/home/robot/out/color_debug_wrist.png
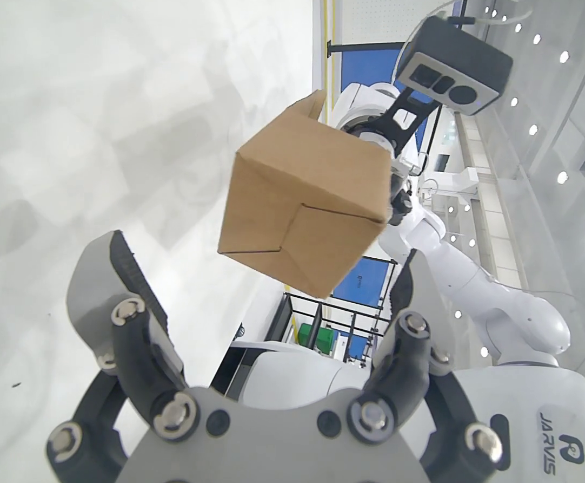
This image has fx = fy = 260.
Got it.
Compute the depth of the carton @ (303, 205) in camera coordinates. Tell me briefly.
Maybe 5 inches.

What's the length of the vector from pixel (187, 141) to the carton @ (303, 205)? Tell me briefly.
Roughly 6 inches in a straight line.

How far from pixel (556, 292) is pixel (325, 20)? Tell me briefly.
Around 184 inches, point to point.

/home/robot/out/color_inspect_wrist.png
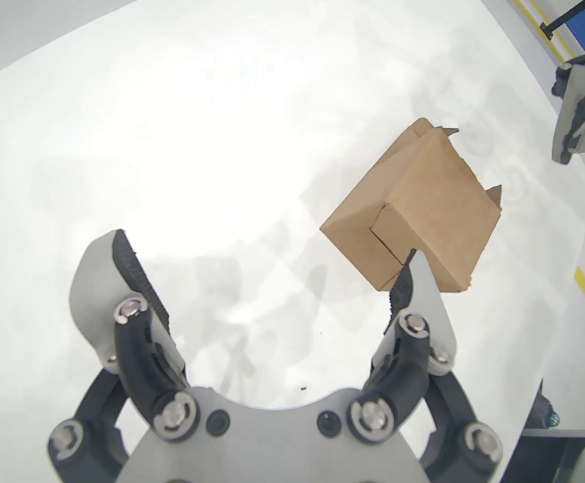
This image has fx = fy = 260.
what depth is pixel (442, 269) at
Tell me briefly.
It's 6 inches away.

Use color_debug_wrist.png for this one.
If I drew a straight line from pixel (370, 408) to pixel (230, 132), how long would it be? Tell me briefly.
Close to 12 inches.

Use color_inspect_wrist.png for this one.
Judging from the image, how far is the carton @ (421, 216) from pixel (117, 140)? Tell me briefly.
Estimated: 8 inches.

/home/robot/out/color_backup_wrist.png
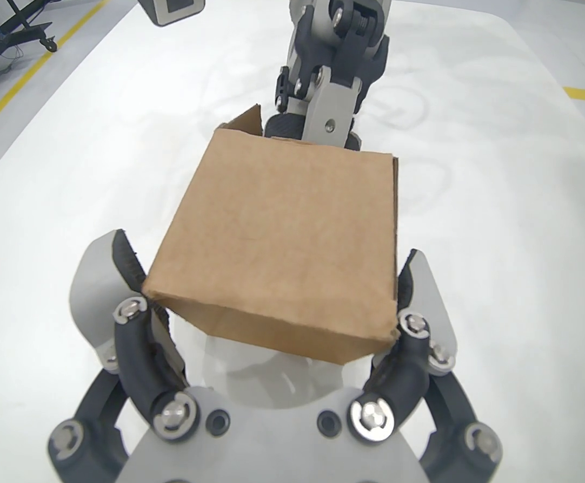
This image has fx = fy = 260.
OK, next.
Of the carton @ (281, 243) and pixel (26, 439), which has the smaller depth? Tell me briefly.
I'd say the carton @ (281, 243).

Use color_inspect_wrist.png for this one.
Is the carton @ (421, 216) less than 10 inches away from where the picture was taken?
yes

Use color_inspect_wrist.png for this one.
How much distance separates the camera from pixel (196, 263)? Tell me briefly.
Maybe 7 inches.

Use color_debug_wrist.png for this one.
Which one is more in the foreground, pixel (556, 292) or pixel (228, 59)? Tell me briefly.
Pixel (228, 59) is closer.

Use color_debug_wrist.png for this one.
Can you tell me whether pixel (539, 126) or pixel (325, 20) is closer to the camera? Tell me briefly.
I'd say pixel (325, 20).

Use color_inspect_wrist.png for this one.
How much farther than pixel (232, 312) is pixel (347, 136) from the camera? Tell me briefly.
by 3 inches

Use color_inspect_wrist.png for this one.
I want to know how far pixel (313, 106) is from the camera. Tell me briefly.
Its depth is about 10 inches.

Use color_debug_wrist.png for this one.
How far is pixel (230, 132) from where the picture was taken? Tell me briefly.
About 12 inches from the camera.

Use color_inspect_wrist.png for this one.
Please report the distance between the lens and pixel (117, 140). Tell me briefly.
About 7 inches.

